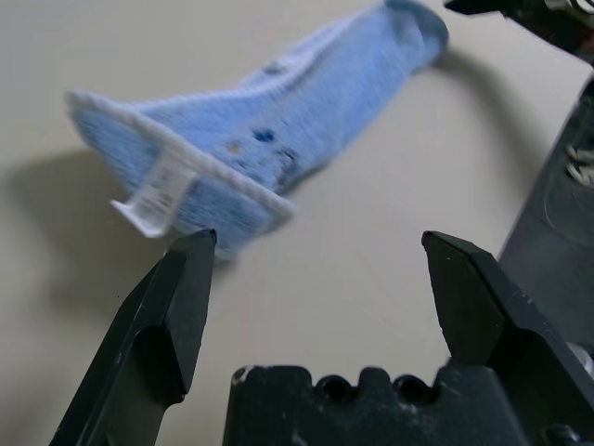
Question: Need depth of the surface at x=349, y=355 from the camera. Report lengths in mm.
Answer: 202 mm

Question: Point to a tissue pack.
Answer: Not found

